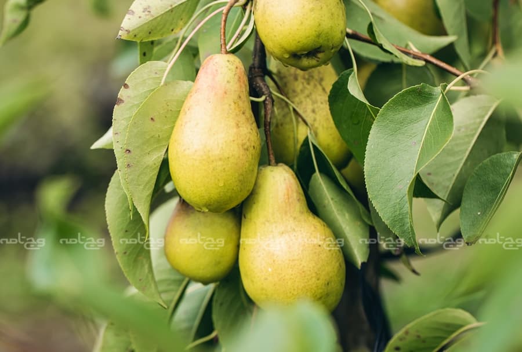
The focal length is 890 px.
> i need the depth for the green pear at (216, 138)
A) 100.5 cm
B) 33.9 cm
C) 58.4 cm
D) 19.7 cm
C
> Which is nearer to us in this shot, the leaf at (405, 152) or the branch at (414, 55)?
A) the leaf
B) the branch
A
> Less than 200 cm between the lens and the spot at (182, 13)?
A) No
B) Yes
B
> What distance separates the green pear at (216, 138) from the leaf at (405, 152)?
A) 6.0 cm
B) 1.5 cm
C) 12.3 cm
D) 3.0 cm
C
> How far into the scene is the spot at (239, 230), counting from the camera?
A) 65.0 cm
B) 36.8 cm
A
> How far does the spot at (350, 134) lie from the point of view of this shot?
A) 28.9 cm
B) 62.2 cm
B
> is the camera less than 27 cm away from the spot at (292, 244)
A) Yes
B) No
B
